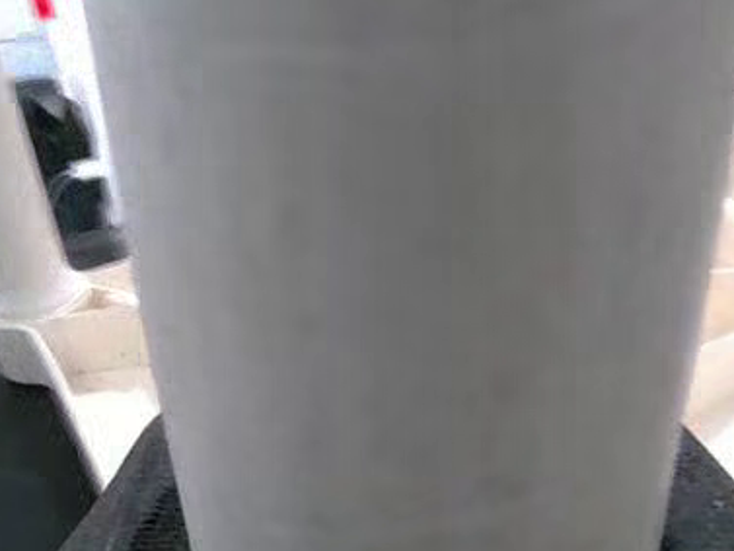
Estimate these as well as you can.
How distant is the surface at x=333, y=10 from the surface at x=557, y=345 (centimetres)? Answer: 2.6 cm
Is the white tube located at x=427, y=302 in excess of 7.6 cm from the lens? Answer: No
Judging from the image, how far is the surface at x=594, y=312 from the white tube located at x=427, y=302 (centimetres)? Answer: 1.2 cm
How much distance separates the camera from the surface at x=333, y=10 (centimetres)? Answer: 4.4 cm
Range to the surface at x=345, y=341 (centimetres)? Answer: 5.3 cm
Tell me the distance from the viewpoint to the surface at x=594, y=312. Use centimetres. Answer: 5.3 cm
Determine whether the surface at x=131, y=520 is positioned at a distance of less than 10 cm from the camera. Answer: Yes
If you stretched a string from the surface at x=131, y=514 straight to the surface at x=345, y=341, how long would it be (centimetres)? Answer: 2.7 cm
